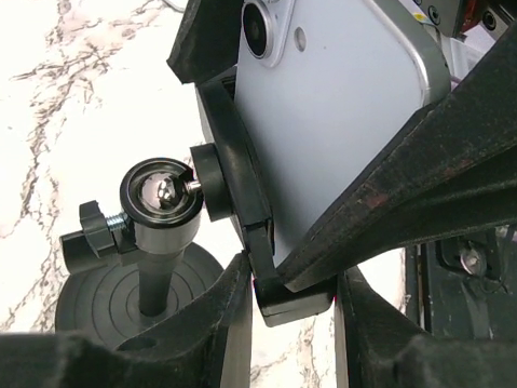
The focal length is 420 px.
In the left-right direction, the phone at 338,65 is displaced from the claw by 0.01 m right.
